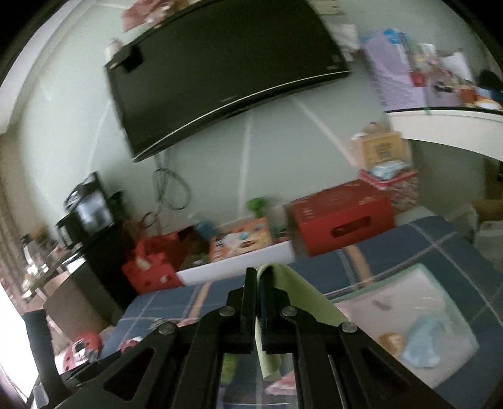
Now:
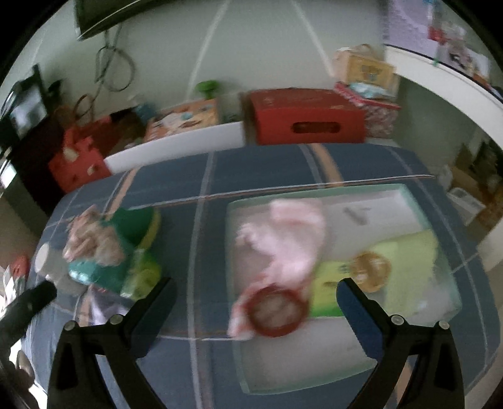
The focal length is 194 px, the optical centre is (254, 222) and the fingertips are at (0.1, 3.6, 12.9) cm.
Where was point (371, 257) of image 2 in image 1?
[390, 335]
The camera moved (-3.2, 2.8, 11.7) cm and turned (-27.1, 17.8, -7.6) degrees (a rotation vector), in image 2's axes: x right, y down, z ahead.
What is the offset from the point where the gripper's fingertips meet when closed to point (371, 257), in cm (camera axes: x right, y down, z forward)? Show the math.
Match in image 1: (390, 335)
Lens distortion: too large to triangulate
Depth: about 20.5 cm
Right of the camera: about 14.4 cm
Down from the camera: about 4.4 cm
Offset = (right, down, depth) - fingertips = (14.4, 4.4, 20.5) - (0.1, 3.6, 12.9) = (14.3, 0.8, 7.6) cm
Between the fingers? no
